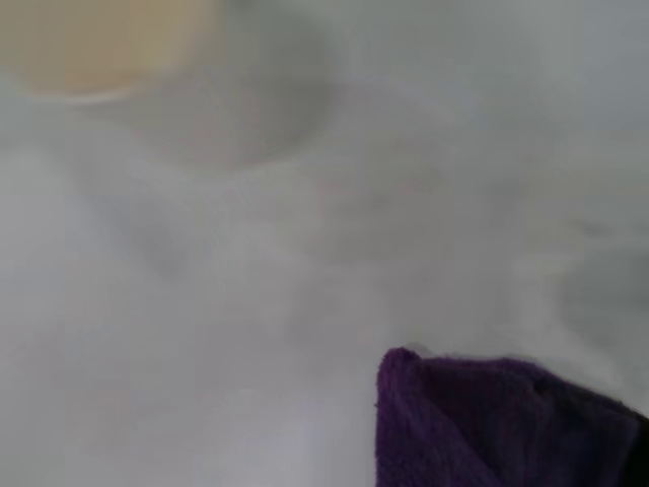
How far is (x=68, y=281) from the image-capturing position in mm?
294

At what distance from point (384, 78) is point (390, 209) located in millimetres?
68

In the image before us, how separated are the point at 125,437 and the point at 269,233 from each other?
111 mm

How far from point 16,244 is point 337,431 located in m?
0.178

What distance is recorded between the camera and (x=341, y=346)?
276mm

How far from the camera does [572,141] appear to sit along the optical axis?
0.292m

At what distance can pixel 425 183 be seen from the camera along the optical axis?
0.959 ft

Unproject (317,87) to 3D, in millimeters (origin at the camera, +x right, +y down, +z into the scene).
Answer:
(-7, -78, 307)

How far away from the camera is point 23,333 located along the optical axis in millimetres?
290

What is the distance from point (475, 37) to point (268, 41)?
0.104 meters

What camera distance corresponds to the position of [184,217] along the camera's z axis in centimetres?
29.7

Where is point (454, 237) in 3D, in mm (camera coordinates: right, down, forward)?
(57, -3, 285)

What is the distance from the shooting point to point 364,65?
30.9cm

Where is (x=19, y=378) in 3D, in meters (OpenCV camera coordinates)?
(-0.143, 0.062, 0.285)

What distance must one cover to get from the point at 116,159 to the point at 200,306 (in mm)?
86

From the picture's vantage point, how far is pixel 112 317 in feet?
0.945

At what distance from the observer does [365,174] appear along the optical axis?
295mm

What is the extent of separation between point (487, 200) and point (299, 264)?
0.093 metres
